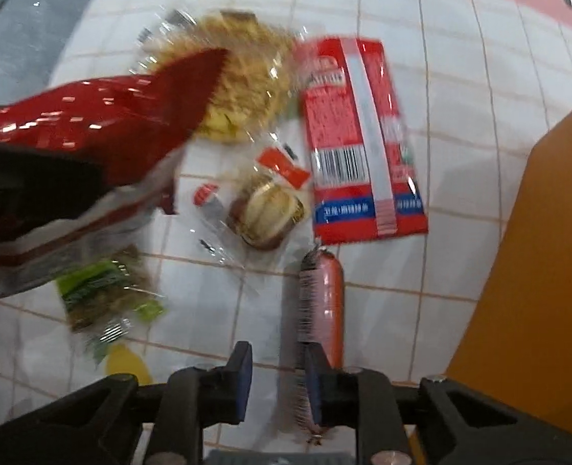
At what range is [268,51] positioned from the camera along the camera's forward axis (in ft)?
0.692

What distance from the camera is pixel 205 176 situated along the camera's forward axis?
0.723ft

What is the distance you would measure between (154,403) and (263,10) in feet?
0.885

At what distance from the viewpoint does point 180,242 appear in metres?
0.211

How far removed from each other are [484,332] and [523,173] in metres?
0.114

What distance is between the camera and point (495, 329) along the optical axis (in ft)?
0.519

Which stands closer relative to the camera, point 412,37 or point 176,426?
point 176,426

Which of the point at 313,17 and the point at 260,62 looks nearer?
the point at 260,62

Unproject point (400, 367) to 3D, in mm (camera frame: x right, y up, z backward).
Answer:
(61, -71, -190)

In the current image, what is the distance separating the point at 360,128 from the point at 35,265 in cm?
17.8

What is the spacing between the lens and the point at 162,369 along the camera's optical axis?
194 mm

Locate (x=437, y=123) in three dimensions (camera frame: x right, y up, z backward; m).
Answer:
(0.096, 0.071, -0.225)

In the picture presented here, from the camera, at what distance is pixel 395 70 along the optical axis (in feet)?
0.771

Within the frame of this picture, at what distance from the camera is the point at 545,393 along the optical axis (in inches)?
3.73

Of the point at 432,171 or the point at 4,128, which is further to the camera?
the point at 432,171

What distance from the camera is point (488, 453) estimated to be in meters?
0.053

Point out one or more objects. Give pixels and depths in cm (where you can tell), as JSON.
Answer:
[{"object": "clear-wrapped round pastry", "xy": [268, 215]}, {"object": "flat red packet", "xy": [358, 136], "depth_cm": 21.2}, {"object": "open orange box", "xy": [567, 248], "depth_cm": 12.6}, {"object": "pink sausage", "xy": [319, 305], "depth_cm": 18.1}, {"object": "green packet", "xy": [107, 289], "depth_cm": 18.6}, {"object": "yellow noodle-snack pack", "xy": [235, 74], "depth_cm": 20.6}]

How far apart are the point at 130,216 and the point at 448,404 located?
115 millimetres
